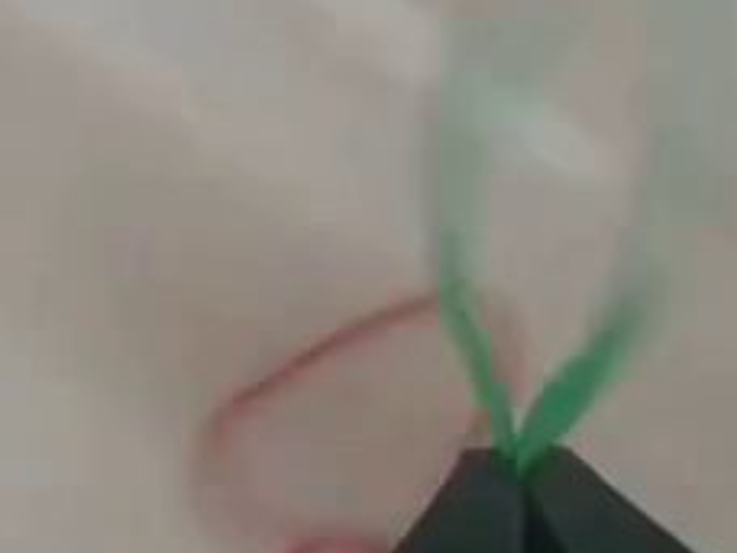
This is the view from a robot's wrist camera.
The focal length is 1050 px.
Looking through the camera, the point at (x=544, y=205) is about 8 inches away.
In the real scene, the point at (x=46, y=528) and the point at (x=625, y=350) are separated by 5 inches, point to point.
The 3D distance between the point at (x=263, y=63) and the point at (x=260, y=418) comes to 3 inches.
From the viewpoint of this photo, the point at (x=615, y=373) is 8 inches away.
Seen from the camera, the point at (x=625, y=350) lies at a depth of 8 inches.
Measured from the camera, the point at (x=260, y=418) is 8 inches away.
